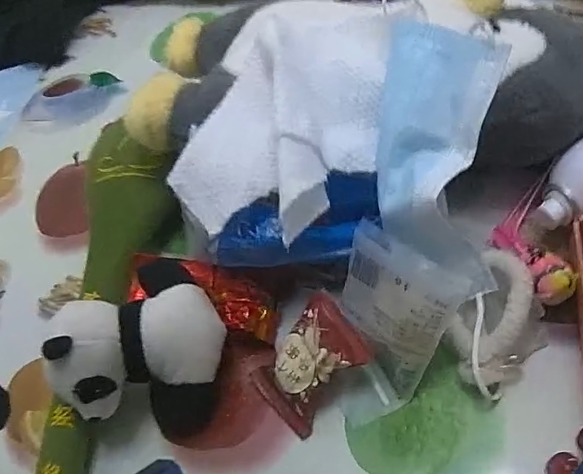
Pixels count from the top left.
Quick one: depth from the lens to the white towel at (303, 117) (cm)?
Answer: 32.8 cm.
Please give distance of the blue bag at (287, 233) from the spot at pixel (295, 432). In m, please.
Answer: 0.113 m.
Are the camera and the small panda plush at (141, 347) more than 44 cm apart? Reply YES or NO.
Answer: NO.
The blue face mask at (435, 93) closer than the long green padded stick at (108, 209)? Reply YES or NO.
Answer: YES.
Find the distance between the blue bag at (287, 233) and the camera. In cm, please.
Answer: 30.5 cm.
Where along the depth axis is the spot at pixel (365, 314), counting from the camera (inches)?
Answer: 13.0 in.
